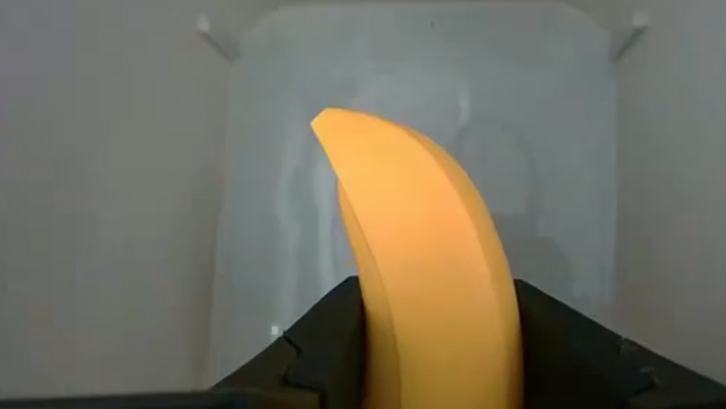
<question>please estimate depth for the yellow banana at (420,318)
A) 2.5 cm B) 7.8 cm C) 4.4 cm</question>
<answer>B) 7.8 cm</answer>
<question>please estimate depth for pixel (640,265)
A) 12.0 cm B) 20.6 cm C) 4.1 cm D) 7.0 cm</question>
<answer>A) 12.0 cm</answer>
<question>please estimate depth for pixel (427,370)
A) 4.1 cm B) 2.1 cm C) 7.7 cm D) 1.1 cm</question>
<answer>C) 7.7 cm</answer>
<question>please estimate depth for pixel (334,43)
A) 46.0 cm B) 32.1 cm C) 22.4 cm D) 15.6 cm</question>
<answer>D) 15.6 cm</answer>
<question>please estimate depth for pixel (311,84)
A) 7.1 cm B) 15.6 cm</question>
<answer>B) 15.6 cm</answer>
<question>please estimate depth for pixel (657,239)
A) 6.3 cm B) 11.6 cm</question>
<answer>B) 11.6 cm</answer>
